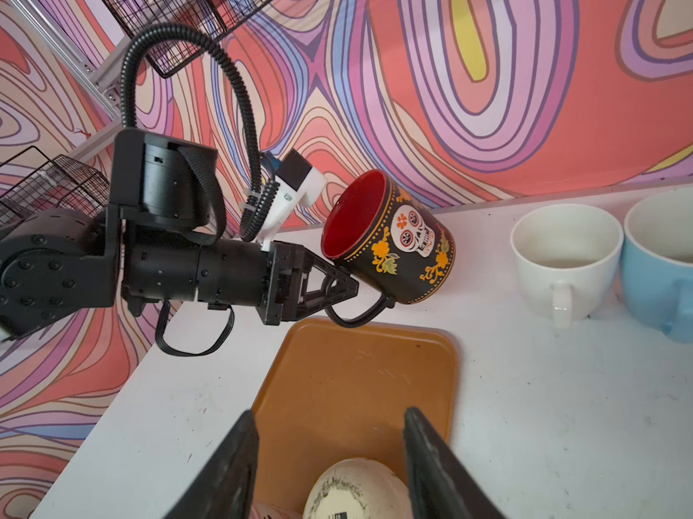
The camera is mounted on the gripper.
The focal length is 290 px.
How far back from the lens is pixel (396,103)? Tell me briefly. The range from the camera to pixel (396,103) is 47.0 centimeters.
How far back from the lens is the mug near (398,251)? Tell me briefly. The range from the camera to the mug near (398,251) is 28.1 centimeters.
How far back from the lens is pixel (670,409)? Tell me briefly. The range from the camera to pixel (670,409) is 26.1 centimeters.
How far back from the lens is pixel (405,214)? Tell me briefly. The range from the camera to pixel (405,214) is 28.0 centimeters.
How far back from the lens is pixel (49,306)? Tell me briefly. The range from the camera to pixel (49,306) is 17.5 centimeters.
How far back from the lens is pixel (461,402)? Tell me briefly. The range from the camera to pixel (461,402) is 32.5 centimeters.
